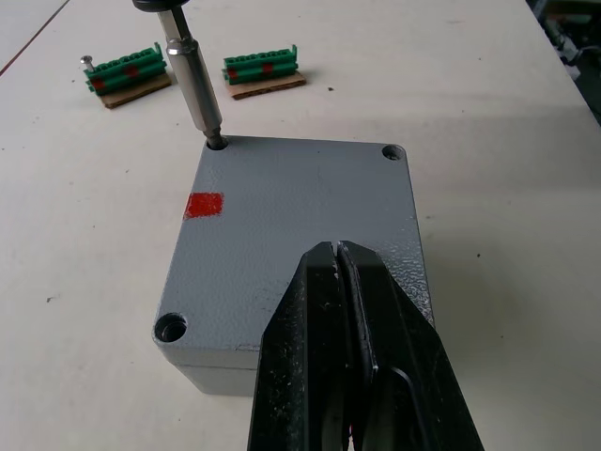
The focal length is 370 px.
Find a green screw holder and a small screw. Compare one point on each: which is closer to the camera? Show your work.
Green screw holder: at (278, 63), depth: about 23.0 cm
Small screw: at (86, 60), depth: about 20.5 cm
Depths: 20.5 < 23.0
Answer: small screw
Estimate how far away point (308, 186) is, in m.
0.12
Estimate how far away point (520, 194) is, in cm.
19.2
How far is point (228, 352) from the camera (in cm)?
9.1
